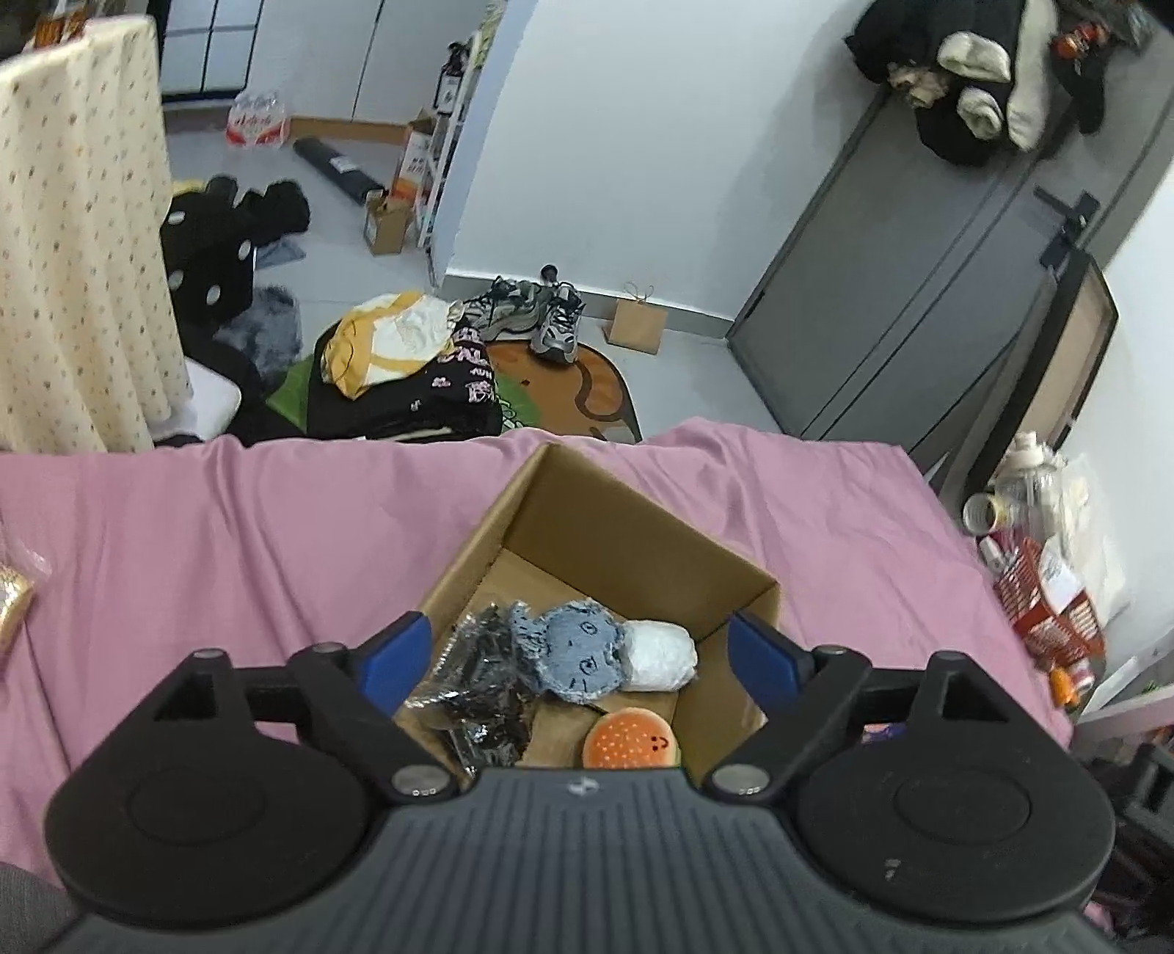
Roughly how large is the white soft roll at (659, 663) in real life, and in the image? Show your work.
True size ≈ 4.1 cm
Edge pixels: (659, 621), (659, 692)
Apparent size = 692 − 621 = 71 px
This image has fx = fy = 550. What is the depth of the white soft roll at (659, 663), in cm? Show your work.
Depth = focal length × true size / apparent size = 550 × 4.1 / 71 = 31.8 cm
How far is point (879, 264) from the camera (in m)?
1.117
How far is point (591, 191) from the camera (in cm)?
112.6
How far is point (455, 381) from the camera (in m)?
0.867
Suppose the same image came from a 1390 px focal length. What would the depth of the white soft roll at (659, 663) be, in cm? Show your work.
Depth = focal length × true size / apparent size = 1390 × 4.1 / 71 = 80.3 cm
